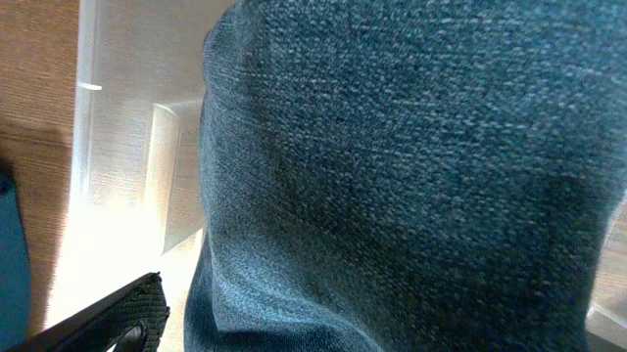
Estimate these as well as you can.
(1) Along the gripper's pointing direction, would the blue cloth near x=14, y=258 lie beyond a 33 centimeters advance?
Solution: No
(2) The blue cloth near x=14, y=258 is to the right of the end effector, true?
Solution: No
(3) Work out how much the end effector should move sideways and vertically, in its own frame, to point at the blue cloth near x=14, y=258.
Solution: 25.6 centimeters to the left and 10.9 centimeters down
